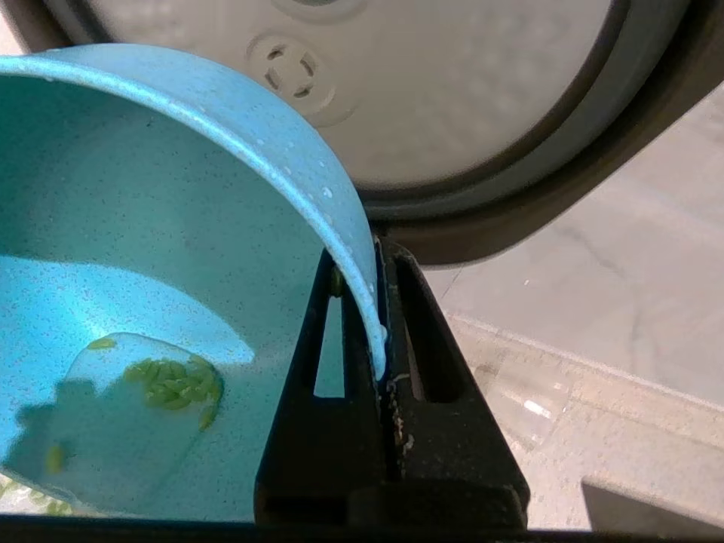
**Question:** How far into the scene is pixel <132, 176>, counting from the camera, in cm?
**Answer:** Close to 12.7 cm.

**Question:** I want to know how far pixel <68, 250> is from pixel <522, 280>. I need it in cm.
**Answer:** About 38.8 cm.

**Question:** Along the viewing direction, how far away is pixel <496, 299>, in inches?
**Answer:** Estimated at 18.1 in.

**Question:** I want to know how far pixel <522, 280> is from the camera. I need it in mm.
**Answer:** About 446 mm from the camera.

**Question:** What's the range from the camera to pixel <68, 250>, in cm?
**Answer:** Maybe 13.1 cm.

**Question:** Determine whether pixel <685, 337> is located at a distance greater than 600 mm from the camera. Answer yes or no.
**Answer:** no

